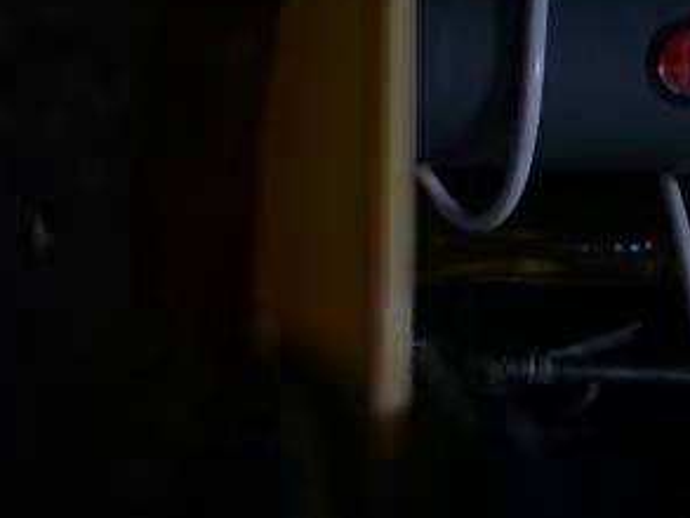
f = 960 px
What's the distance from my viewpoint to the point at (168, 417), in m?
Approximately 0.096m
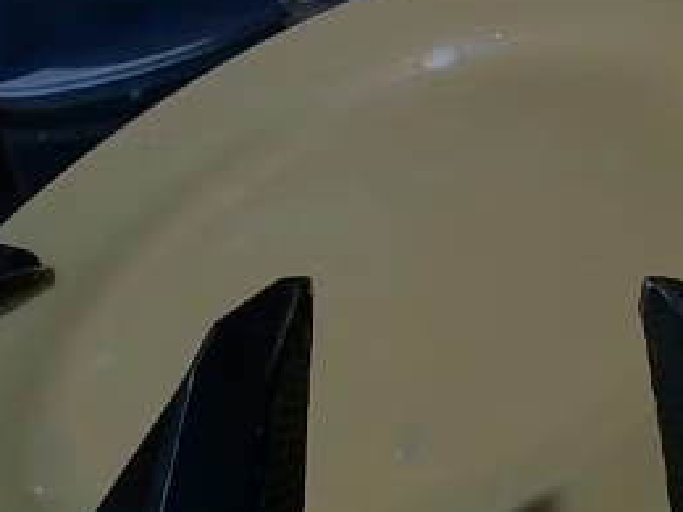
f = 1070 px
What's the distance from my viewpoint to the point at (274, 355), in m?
Approximately 0.093m
